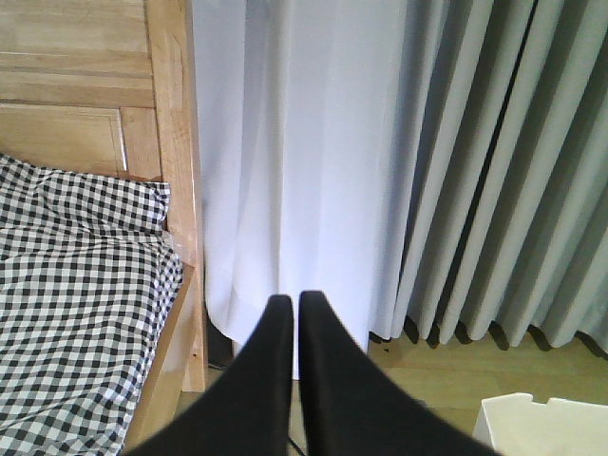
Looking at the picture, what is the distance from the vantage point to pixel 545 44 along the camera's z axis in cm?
98.7

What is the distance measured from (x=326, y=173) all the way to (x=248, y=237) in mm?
232

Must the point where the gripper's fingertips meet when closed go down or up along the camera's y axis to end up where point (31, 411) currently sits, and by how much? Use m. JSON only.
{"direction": "down", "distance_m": 0.201}

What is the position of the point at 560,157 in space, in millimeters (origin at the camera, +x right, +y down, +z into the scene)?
(662, -130, 1175)

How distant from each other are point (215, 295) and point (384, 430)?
1071mm

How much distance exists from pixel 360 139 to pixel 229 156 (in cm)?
28.5

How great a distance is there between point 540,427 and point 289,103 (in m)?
0.685

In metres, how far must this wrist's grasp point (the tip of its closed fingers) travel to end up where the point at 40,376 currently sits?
0.596

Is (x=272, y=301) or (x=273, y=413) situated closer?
(x=273, y=413)

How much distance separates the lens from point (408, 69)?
3.328 feet

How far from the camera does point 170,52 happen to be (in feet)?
2.654

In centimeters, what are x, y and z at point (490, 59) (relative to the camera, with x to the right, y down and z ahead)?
(42.8, -32.7, 102.9)

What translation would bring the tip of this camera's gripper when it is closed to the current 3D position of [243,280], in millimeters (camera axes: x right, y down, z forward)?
(-115, 135, 971)

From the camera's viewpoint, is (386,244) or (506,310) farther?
(506,310)

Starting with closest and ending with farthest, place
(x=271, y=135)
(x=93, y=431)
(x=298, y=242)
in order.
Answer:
(x=93, y=431) → (x=271, y=135) → (x=298, y=242)

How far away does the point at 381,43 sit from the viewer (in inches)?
35.68

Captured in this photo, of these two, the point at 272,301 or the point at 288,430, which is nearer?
the point at 288,430

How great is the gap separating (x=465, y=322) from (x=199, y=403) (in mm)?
1472

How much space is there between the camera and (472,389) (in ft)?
4.245

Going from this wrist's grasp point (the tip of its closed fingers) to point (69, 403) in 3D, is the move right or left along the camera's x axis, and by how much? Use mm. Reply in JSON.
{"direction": "left", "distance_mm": 261}

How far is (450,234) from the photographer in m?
1.218

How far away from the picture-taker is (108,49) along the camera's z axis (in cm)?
81.3

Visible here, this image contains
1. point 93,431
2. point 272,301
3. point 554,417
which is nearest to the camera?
point 272,301

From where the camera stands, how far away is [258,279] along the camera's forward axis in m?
1.087

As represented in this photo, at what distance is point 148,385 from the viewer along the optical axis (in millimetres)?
734

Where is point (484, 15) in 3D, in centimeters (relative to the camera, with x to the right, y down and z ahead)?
(38.7, -39.2, 95.7)

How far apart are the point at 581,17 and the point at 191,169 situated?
0.849 m
